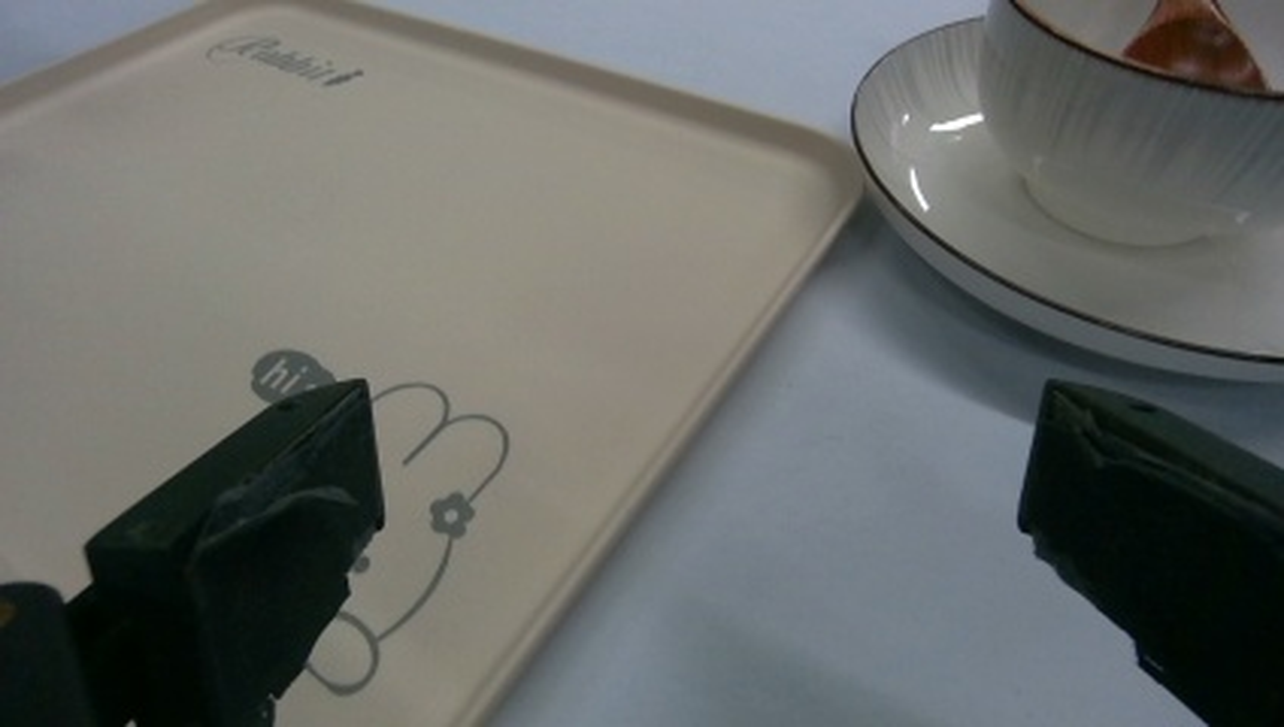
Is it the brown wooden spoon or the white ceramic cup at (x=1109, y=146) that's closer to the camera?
the white ceramic cup
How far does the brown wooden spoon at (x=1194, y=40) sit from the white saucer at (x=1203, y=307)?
about 7.7 centimetres
